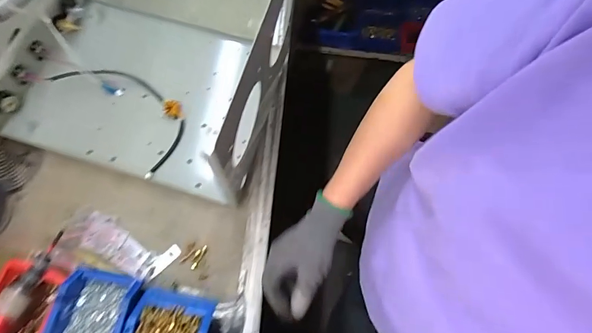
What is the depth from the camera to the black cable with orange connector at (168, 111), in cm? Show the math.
Edges: (47, 77), (150, 178)
Actual size across the line of sight: about 26.3 cm
Apparent size = sqrt((150 - 47)^2 + (178 - 77)^2) = 144 px
Focal length: about 350 px
Distance from the camera = focal length * actual size / apparent size = 350 * 26.3 / 144 = 63.9 cm
